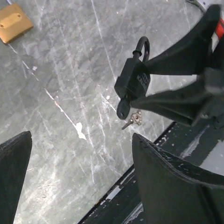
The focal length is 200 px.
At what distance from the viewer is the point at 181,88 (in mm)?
217

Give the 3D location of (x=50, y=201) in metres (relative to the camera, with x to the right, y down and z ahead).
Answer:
(-0.104, 0.152, 0.329)

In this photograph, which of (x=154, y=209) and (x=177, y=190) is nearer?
(x=177, y=190)

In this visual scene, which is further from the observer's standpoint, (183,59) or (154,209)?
(183,59)

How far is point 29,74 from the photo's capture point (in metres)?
0.323

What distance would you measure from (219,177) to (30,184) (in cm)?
30.9

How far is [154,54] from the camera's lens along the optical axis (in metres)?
0.440

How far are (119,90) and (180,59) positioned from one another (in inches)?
3.19

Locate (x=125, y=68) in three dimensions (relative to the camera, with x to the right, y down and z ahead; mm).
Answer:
(17, -58, 267)

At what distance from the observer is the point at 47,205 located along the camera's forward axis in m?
0.326

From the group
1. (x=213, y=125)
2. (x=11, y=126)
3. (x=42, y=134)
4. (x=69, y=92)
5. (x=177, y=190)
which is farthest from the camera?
(x=213, y=125)

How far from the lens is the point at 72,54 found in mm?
359

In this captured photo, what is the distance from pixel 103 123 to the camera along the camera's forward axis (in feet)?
1.243

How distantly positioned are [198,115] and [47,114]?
0.746ft

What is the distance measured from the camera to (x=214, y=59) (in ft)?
0.703

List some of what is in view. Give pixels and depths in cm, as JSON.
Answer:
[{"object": "brass padlock", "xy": [10, 22], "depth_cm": 29.9}]

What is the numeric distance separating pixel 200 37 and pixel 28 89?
0.254 metres

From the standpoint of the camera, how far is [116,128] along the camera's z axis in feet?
1.283
